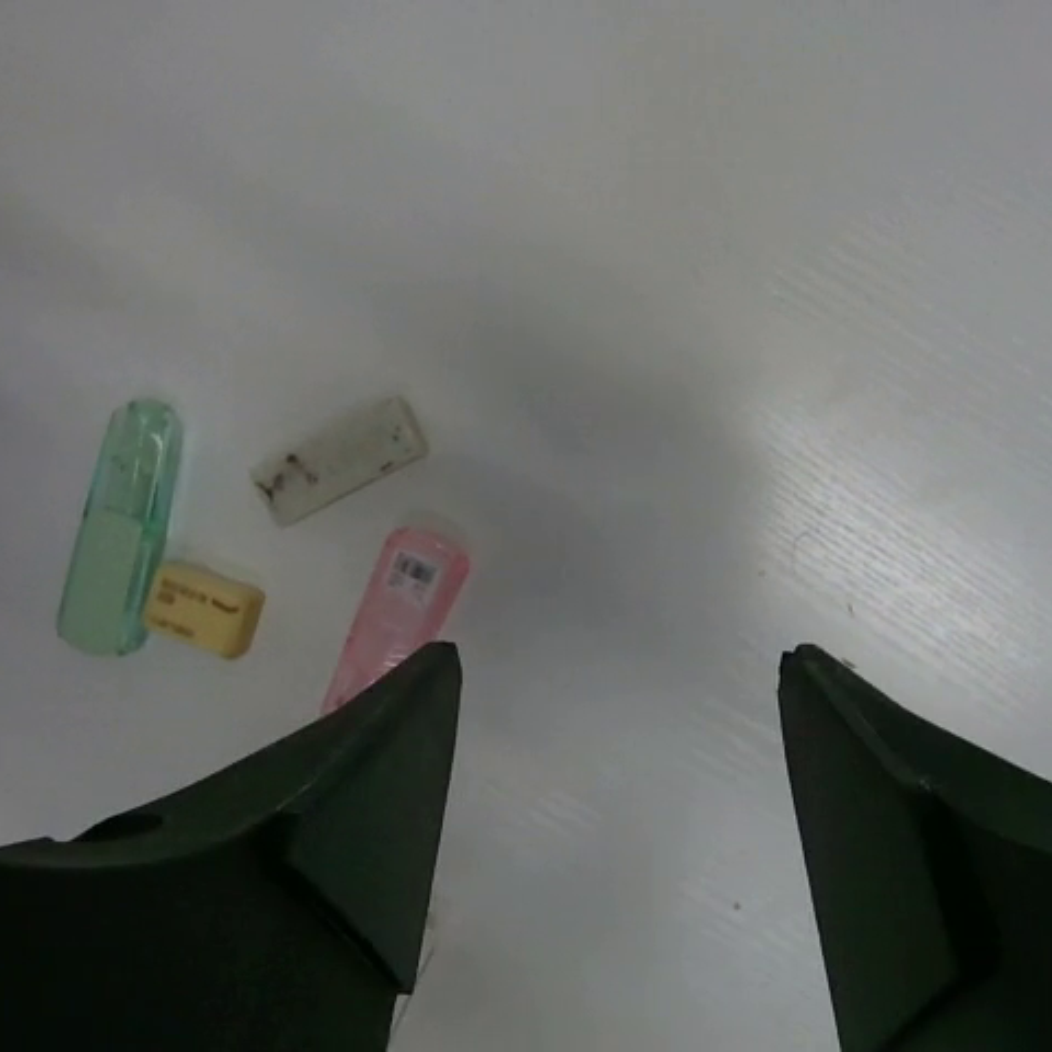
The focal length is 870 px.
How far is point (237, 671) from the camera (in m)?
0.289
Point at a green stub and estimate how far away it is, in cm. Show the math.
Pixel: (119, 524)
Edges: (95, 654), (150, 399)
Size in the image = √((150 − 95)² + (654 − 399)²) = 261 px
Physical size ≈ 8.6 cm
Depth = focal length × physical size ÷ size in the image = 870 × 8.6 ÷ 261 = 28.7 cm
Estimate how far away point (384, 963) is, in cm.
10.3
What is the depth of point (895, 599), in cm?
27.4
